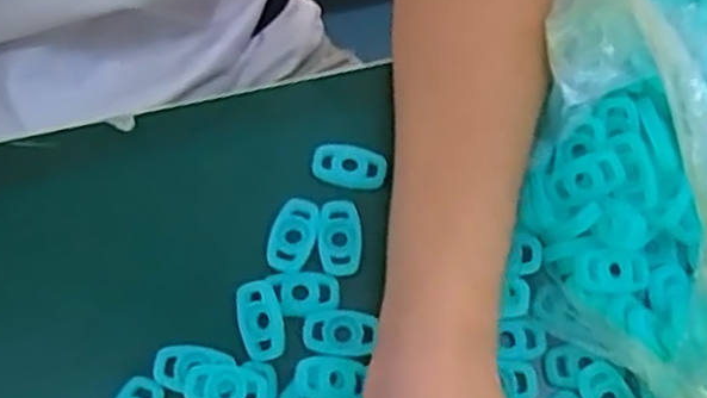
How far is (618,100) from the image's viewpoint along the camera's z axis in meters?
0.362

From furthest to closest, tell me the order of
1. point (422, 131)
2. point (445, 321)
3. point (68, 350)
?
point (68, 350) → point (422, 131) → point (445, 321)

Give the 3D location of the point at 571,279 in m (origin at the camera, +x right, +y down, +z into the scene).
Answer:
(0.088, 0.033, 0.355)

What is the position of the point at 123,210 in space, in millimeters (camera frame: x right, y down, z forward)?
(-120, 6, 456)

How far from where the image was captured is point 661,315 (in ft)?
1.147

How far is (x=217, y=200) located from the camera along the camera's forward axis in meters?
0.472

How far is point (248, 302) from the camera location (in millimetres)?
362

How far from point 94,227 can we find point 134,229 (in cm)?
2.0

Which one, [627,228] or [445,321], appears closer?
[445,321]

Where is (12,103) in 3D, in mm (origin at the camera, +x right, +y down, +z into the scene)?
(-163, -46, 420)

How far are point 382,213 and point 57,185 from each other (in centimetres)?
17.3

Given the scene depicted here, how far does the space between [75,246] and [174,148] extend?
72 mm

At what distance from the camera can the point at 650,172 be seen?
35.2cm

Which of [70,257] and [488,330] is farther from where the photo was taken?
[70,257]

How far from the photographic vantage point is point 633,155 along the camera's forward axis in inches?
13.96

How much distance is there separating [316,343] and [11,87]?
19.7cm

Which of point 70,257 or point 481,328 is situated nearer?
point 481,328

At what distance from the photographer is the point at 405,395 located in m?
0.286

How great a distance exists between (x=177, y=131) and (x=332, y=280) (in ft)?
0.493

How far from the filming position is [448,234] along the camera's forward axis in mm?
308

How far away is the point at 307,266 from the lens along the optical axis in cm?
36.9

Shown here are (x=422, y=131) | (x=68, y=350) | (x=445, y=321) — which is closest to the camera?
(x=445, y=321)

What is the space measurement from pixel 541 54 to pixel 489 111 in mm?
34
